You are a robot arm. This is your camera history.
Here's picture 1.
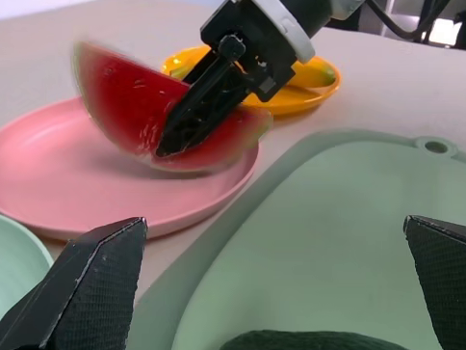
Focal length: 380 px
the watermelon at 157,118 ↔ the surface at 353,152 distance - 6.6 inches
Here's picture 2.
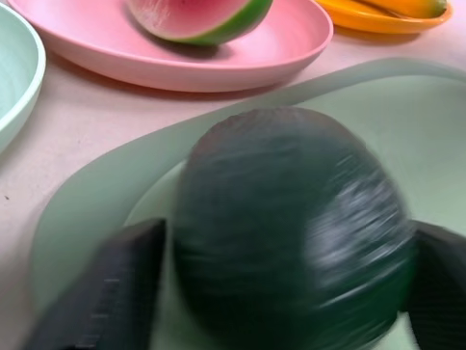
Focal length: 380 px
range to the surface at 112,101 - 7.5 inches
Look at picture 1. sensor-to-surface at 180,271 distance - 8.1 inches
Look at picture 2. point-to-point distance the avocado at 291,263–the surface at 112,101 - 5.8 inches
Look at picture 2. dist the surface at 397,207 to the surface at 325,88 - 6.1 inches
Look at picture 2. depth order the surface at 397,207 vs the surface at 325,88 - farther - The surface at 325,88
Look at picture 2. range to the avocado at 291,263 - 2.8 inches
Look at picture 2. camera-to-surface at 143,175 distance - 5.9 inches
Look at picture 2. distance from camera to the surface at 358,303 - 2.8 inches
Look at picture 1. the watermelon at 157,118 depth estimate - 10.0 inches
